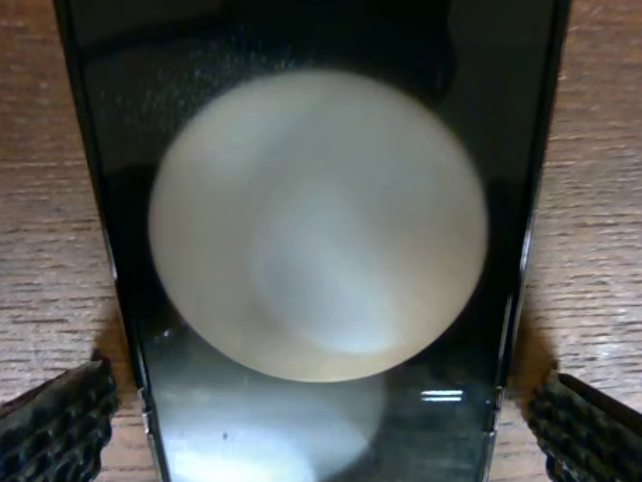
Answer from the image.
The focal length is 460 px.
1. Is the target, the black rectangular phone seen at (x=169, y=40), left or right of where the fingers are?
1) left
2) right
1)
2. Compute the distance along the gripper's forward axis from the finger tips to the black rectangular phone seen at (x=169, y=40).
0.006 meters
